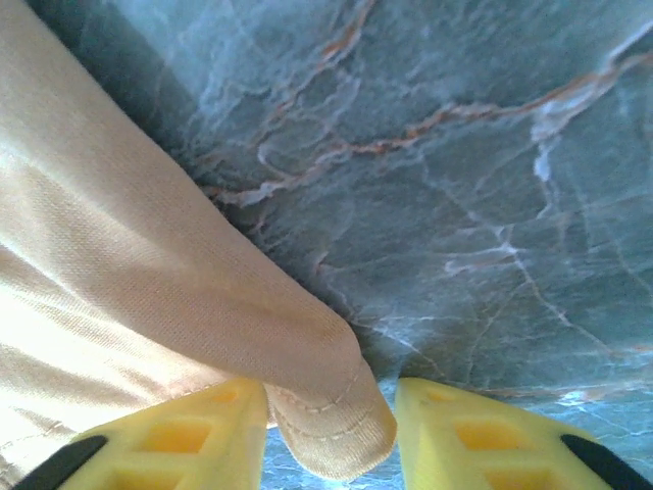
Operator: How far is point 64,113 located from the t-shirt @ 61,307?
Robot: 2.0 in
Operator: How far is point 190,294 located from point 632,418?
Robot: 3.8 in
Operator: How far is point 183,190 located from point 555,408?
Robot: 3.5 in
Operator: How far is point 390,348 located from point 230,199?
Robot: 1.7 in
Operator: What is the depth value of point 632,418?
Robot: 3.4 in
